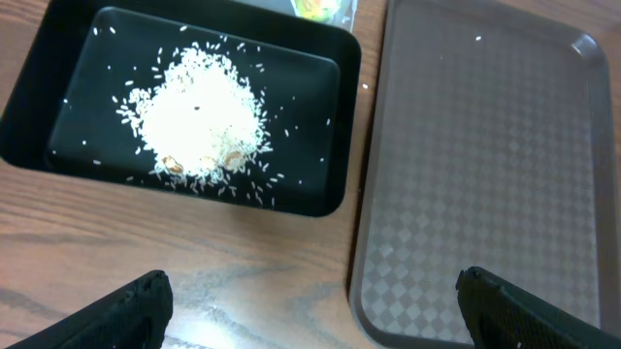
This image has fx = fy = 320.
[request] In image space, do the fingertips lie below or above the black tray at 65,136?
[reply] Below.
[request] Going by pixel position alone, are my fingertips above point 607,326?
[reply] Yep.
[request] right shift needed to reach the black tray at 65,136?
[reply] nope
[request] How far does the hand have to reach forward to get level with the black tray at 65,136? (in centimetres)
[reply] 19.2 cm.
